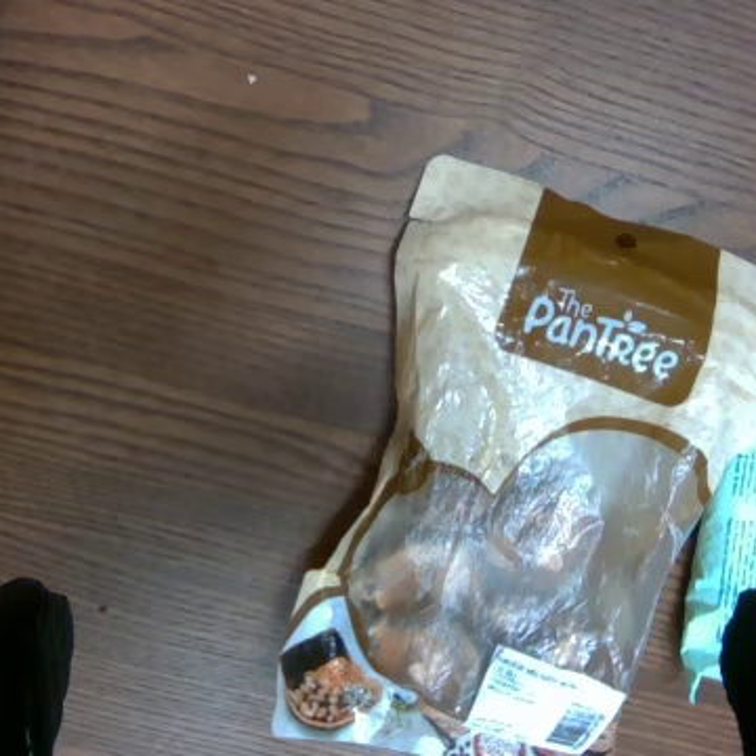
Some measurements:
**Because of the tan-and-brown snack pouch at x=603, y=343, which side of the frame is the risky lane, right or left?**
right

**Is less or more of the tan-and-brown snack pouch at x=603, y=343 found on the photo's right half than on its left half?**
more

